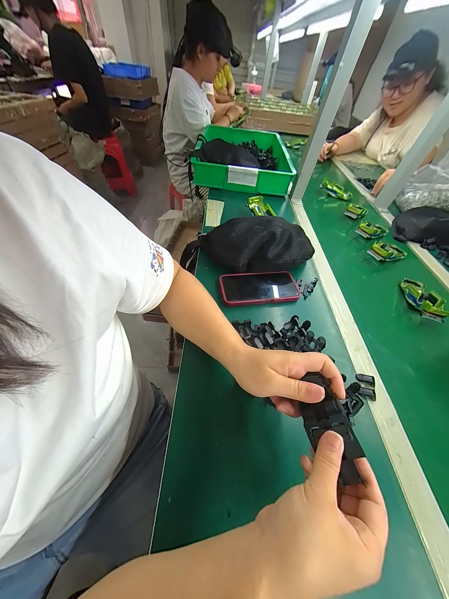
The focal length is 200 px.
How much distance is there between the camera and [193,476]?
23.9cm

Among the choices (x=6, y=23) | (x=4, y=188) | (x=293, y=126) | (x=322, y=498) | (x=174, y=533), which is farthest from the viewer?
(x=6, y=23)

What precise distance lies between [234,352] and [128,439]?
264 millimetres

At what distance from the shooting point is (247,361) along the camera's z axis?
0.769ft

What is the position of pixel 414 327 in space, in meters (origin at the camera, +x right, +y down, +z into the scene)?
(0.452, 0.066, 0.469)

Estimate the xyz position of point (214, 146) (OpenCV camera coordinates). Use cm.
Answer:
(-4.0, -60.7, 78.6)

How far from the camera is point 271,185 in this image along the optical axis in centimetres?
68.4

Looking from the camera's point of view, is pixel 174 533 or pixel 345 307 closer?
pixel 174 533

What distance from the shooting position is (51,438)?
18.6 centimetres

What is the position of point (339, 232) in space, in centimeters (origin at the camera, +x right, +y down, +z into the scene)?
(41.6, -24.2, 71.5)

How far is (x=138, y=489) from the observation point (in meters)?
0.344

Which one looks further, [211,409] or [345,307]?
[345,307]

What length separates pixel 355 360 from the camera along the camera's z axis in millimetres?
347

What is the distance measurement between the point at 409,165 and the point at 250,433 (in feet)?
3.022

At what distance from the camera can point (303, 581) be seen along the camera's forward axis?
0.135 m

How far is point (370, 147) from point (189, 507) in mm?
1606

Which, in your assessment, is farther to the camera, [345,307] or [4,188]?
[345,307]

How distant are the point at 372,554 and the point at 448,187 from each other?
0.981 m

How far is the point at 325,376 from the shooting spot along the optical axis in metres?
0.220

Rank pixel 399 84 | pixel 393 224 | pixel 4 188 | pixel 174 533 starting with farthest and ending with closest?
pixel 399 84, pixel 393 224, pixel 174 533, pixel 4 188

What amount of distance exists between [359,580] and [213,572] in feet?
0.342

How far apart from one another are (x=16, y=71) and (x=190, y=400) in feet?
7.427

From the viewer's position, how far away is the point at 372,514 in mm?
165
